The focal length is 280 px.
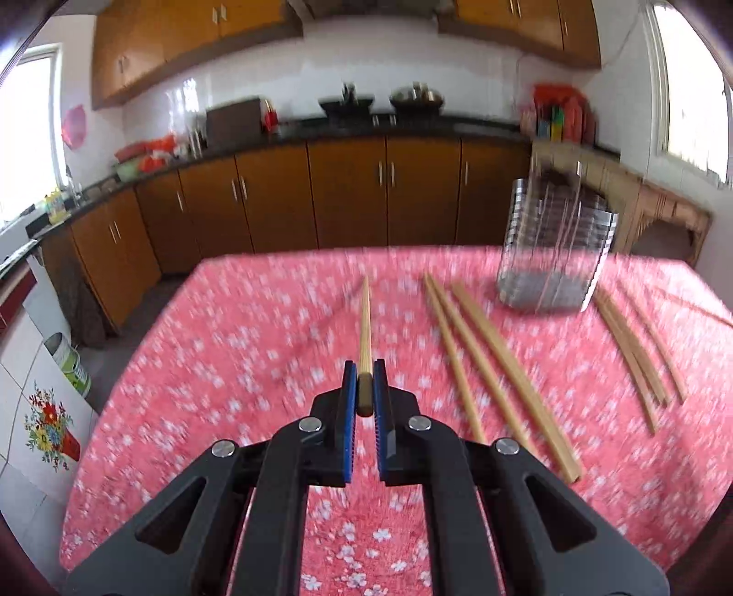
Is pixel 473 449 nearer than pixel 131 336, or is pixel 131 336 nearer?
pixel 473 449

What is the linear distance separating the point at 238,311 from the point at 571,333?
38.7 centimetres

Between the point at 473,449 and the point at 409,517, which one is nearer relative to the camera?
the point at 473,449

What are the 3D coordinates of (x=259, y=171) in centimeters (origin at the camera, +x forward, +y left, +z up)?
(122.7, 52.1, 62.2)

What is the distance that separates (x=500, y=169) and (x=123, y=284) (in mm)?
2157

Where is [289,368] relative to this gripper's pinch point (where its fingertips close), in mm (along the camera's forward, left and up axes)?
(113, 69, -29)

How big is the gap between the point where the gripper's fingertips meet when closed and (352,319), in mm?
168

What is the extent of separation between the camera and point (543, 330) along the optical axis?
0.267m

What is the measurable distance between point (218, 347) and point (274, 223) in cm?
126.2

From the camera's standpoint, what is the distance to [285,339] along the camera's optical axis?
0.902 ft

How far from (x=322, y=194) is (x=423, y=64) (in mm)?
1136

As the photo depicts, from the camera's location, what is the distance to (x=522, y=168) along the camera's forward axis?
4.006 feet

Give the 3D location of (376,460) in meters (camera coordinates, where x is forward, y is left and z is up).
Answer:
(0.173, -0.007, -0.112)

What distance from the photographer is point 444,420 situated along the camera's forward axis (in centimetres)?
19.4

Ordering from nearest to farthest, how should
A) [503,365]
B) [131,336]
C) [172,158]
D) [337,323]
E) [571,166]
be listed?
[503,365] < [337,323] < [571,166] < [131,336] < [172,158]

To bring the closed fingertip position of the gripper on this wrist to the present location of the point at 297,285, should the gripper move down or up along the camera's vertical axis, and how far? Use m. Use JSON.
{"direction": "up", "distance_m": 0.051}

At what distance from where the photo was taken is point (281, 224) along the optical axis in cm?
140.6

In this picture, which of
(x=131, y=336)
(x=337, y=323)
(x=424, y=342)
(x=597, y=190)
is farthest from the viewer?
(x=131, y=336)

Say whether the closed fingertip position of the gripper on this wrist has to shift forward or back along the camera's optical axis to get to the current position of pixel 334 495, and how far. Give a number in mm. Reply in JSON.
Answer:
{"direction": "forward", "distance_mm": 21}

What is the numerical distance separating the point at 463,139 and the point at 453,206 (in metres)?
0.361

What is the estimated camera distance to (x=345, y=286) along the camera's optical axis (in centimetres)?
34.6

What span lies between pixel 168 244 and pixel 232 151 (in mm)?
742

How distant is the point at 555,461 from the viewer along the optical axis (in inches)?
5.91

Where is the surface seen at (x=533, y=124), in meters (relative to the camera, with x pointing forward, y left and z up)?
(1.408, -1.145, 1.184)

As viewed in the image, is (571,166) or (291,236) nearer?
(571,166)

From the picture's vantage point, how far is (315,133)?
115.6 cm

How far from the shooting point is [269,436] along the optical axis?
0.616 ft
